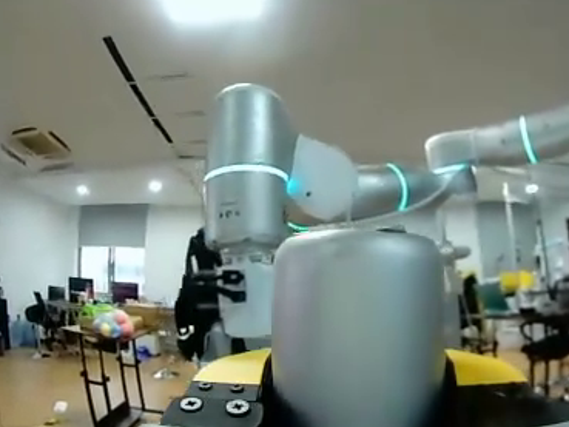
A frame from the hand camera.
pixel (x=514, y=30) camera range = 5.3ft
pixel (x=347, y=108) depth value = 9.6ft
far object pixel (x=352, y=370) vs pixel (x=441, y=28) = pixel (x=441, y=28)
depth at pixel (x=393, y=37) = 6.5ft
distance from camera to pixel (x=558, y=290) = 6.4ft
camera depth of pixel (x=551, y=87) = 6.9ft
